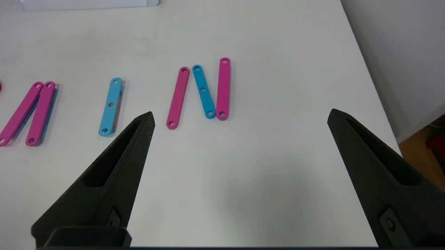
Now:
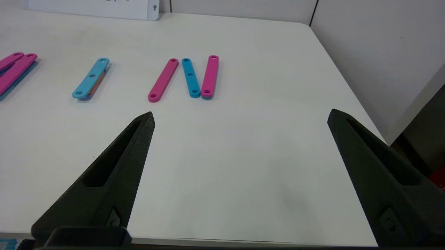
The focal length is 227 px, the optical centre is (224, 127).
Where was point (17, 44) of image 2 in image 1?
[32, 66]
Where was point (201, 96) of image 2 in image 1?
[216, 117]
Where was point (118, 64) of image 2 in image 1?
[130, 81]
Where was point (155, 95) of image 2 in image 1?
[173, 121]
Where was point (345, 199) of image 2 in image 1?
[352, 230]
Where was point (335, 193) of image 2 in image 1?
[343, 225]
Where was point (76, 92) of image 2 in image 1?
[102, 129]
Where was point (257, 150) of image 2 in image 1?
[273, 181]
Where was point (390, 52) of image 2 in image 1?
[426, 42]
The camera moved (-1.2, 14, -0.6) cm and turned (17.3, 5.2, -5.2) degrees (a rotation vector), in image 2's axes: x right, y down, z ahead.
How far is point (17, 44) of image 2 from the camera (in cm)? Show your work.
Same point in image 1: (32, 66)
Lens distortion: small
With the camera's turn undone = (32, 66) rotated by (-17.3, -5.2, 5.2) degrees = (8, 115)
Shift in y = 115 - 44 = 71 px
Pixels from centre = 115 - 127 = -12 px
Depth = (focal length * move down - pixels from centre * move ahead) / shift = (227 * 14 - (-12) * (-0.6)) / 71 = (3178 - 7.2) / 71 = 3170.8 / 71 = 44.7 cm
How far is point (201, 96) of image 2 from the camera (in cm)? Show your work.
Same point in image 1: (216, 117)
Lens distortion: small
With the camera's turn undone = (216, 117) rotated by (-17.3, -5.2, 5.2) degrees = (192, 185)
Shift in y = 185 - 96 = 89 px
Pixels from centre = 185 - 127 = 58 px
Depth = (focal length * move down - pixels from centre * move ahead) / shift = (227 * 14 - 58 * (-0.6)) / 89 = (3178 - (-34.8)) / 89 = 3212.8 / 89 = 36.1 cm
